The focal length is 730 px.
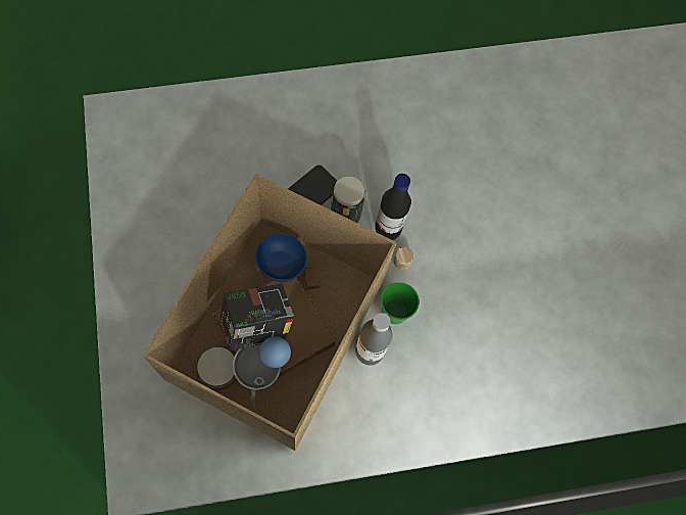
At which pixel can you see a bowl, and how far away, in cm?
[281,258], 151.8 cm

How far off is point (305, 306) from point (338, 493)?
0.897m

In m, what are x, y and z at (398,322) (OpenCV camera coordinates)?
(0.114, 0.133, 1.493)

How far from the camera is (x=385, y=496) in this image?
7.078 ft

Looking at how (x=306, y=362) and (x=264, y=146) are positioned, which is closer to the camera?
(x=306, y=362)

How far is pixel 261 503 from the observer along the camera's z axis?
212.9cm

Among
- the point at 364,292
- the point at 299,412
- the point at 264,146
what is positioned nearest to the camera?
the point at 299,412

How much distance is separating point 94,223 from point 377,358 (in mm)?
679

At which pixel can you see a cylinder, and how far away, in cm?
(403, 258), 153.8 cm

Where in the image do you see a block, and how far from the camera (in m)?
(311,278), 1.528 m

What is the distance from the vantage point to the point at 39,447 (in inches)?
84.46

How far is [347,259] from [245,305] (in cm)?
32.5

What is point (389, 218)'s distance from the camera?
4.872ft

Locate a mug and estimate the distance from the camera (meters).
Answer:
[252, 371], 1.422 meters

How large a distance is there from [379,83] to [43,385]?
54.19 inches

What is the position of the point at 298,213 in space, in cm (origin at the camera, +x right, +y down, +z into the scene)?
(-8.8, -8.8, 144.2)

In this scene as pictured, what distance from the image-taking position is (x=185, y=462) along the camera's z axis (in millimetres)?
1404

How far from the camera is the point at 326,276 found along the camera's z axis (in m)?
1.551

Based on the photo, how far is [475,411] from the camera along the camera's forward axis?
1.473 meters

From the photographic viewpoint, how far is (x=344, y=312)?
5.006 ft

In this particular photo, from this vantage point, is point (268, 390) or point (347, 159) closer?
point (268, 390)
